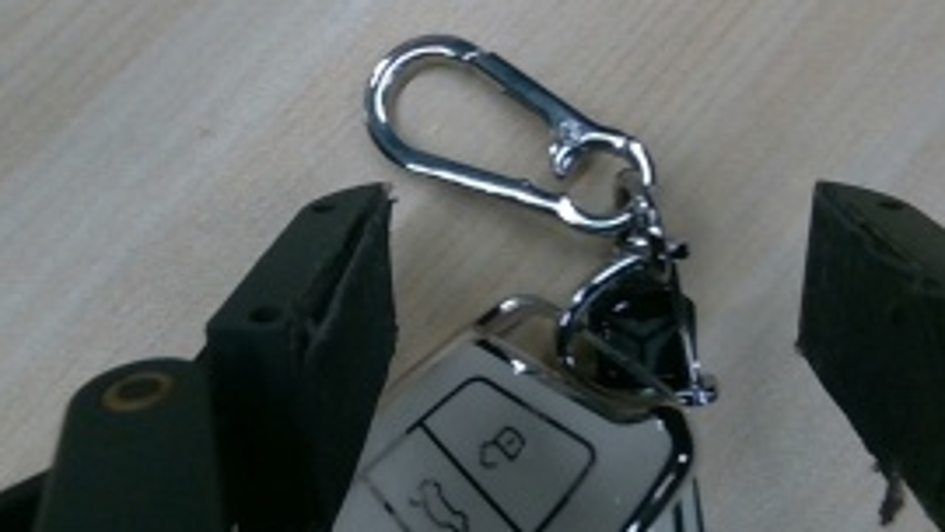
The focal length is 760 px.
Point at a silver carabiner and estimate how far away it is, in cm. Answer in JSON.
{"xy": [582, 138], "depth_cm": 11.8}
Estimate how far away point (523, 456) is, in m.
0.097
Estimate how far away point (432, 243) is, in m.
0.120
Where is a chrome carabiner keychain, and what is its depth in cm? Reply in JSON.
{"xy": [628, 320], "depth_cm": 10.6}
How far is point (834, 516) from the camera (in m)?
0.123
